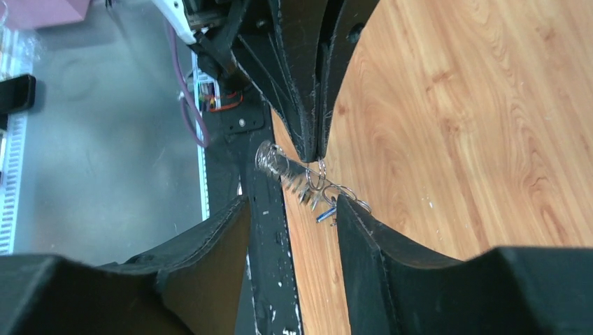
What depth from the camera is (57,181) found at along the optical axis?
52.6 centimetres

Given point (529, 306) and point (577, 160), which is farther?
point (577, 160)

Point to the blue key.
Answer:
(326, 214)

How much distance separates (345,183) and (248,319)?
241 millimetres

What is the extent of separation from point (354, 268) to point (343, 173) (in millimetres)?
367

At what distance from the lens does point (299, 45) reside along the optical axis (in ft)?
0.375

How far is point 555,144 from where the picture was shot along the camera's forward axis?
1.410 ft

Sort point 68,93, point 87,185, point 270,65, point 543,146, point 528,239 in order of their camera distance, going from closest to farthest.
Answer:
point 270,65 → point 528,239 → point 543,146 → point 87,185 → point 68,93

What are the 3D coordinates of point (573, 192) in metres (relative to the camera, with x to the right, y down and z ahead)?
(0.387, 0.037, 0.411)

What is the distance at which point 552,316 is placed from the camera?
0.097 feet

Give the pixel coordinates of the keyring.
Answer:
[276, 162]

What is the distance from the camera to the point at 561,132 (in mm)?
433

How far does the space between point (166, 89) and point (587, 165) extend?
26.38 inches

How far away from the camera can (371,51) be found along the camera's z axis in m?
0.510

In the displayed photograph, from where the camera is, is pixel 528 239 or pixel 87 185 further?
pixel 87 185

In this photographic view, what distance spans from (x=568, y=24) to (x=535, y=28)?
0.048 metres

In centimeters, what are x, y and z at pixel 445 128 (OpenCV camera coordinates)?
(23.4, -5.8, 45.8)

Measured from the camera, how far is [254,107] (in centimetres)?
50.3

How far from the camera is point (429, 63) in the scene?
48.9cm
